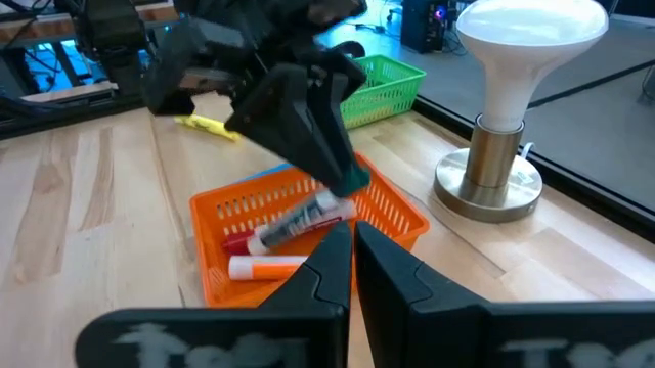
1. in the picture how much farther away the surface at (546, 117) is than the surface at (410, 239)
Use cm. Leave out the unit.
194.7
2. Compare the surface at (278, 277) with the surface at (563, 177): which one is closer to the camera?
surface at (278, 277)
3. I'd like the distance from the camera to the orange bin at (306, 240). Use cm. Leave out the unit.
29.3
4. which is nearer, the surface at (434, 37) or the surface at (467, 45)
surface at (467, 45)
